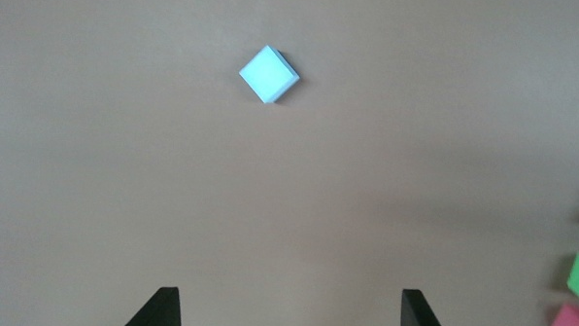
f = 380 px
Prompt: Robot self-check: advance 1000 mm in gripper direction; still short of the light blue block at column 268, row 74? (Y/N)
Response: N

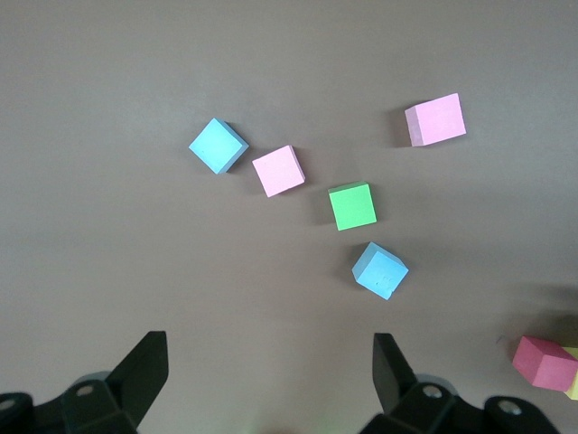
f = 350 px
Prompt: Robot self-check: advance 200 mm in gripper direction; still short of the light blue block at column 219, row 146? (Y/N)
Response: Y

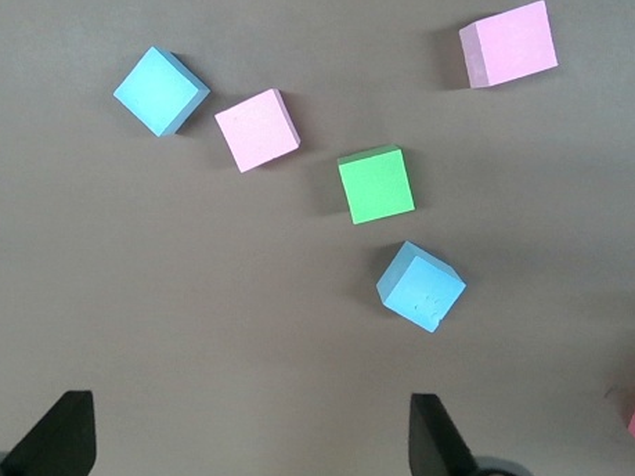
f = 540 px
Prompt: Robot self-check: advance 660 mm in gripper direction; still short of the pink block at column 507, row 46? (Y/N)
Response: N

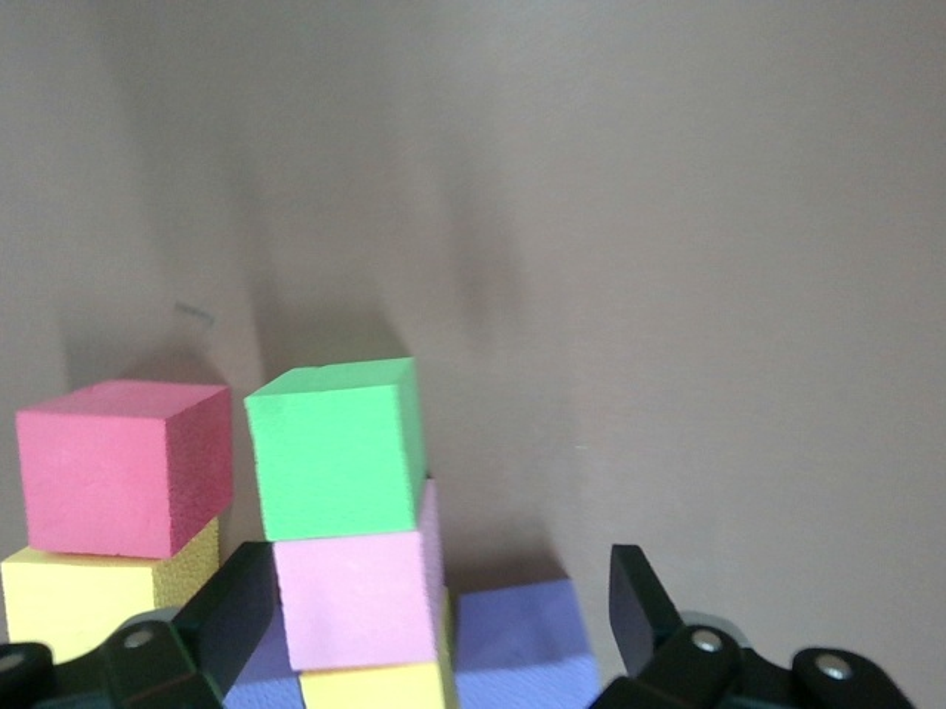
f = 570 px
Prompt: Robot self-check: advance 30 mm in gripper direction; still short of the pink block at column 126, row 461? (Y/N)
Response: Y

